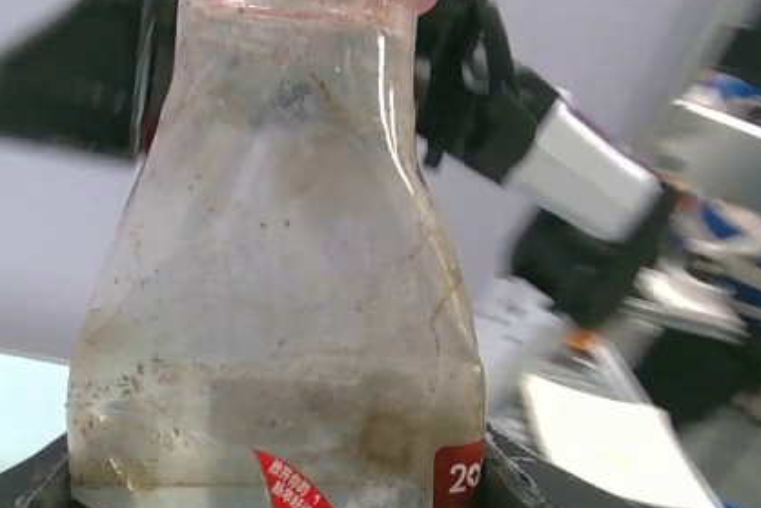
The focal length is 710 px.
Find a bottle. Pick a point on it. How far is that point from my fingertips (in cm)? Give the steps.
Where the fingertips would meet: at (286, 417), depth ≈ 14.9 cm
Bottle: at (275, 401), depth ≈ 10.0 cm
Forward = object depth - fingertip depth = 10.0 - 14.9 = -4.9 cm
Right of the fingertips ≈ -0.1 cm
Down from the fingertips ≈ -0.8 cm
Distance = √(forward² + right² + down²) = √((-4.9)² + (-0.1)² + (-0.8)²) = 5.0 cm
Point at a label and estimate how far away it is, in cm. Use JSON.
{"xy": [457, 463], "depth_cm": 10.9}
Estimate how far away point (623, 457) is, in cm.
91.4
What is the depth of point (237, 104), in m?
0.105
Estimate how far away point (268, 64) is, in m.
0.105
